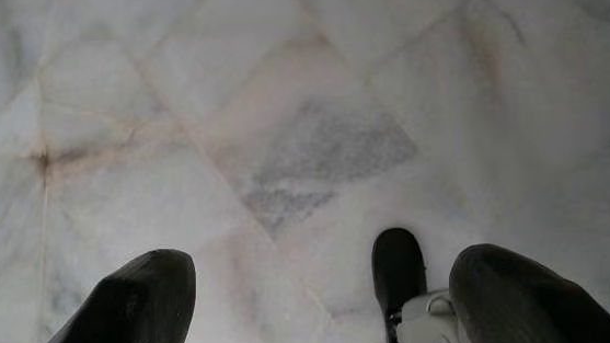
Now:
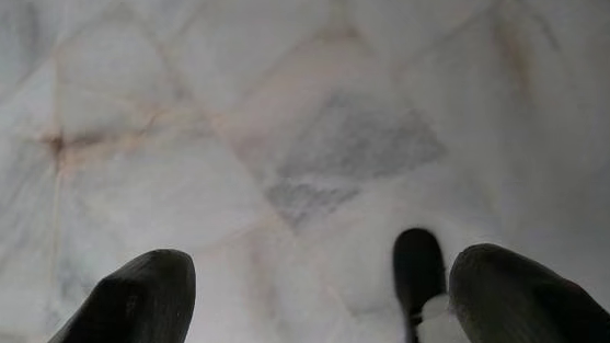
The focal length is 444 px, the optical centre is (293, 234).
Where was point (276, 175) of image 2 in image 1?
[253, 182]
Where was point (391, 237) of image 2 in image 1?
[369, 238]
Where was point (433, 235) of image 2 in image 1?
[412, 234]
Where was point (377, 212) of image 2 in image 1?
[353, 214]
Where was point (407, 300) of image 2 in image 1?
[385, 301]
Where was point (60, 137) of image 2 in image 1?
[46, 154]
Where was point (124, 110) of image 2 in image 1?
[105, 125]
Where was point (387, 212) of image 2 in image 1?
[362, 213]
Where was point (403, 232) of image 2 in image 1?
[382, 233]
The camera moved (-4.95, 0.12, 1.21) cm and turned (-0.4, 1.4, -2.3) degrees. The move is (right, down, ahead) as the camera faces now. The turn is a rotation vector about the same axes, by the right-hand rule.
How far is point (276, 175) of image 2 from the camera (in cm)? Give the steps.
Match in image 1: (253, 182)
Lens distortion: small
Without the rotation = (253, 182) rotated by (0.4, -1.4, 2.3) degrees = (244, 177)
Shift in x = 244 - 276 = -32 px
Pixels from centre = 244 - 293 = -49 px
Depth = (focal length * move right - pixels from centre * move ahead) / shift = (444 * (-4.95) - (-49) * 1.21) / (-32) = (-2197.8 - (-59.29)) / (-32) = -2138.51 / (-32) = 66.8 cm
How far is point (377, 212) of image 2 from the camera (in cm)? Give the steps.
Match in image 1: (353, 214)
Lens distortion: small
Without the rotation = (353, 214) rotated by (0.4, -1.4, 2.3) degrees = (343, 213)
Shift in x = 343 - 377 = -34 px
Pixels from centre = 343 - 293 = 50 px
Depth = (focal length * move right - pixels from centre * move ahead) / shift = (444 * (-4.95) - 50 * 1.21) / (-34) = (-2197.8 - 60.5) / (-34) = -2258.3 / (-34) = 66.4 cm
